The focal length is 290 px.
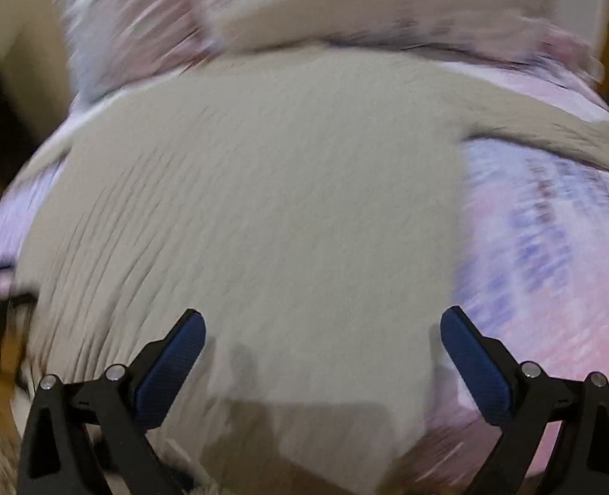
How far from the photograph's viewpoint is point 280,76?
0.274 meters

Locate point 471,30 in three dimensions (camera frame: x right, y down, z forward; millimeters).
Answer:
(239, -316, 269)

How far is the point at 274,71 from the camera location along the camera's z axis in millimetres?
286

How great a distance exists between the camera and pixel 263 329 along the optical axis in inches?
4.85

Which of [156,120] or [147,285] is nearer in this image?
[147,285]

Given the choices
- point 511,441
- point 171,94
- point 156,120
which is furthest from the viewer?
point 171,94

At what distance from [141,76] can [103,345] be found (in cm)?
55.1

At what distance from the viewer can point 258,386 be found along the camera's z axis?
0.109 meters

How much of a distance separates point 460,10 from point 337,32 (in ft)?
0.615

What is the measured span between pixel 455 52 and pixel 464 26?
0.049 meters

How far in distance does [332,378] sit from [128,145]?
12.26 inches

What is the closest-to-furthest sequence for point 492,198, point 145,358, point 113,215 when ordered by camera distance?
1. point 145,358
2. point 492,198
3. point 113,215

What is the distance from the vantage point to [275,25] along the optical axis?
0.333 m

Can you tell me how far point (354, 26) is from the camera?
12.37 inches

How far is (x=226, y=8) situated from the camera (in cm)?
31.9

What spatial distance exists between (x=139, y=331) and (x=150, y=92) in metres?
0.399

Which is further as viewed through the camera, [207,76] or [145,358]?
[207,76]

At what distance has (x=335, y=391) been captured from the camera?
4.04 inches

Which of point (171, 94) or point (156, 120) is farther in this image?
point (171, 94)

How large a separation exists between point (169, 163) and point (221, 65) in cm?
24.5

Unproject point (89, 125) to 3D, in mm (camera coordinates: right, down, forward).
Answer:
(-385, -207, 360)

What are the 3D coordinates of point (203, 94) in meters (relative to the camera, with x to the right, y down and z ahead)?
(-0.126, -0.183, 0.292)

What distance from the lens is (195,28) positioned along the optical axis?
390 mm
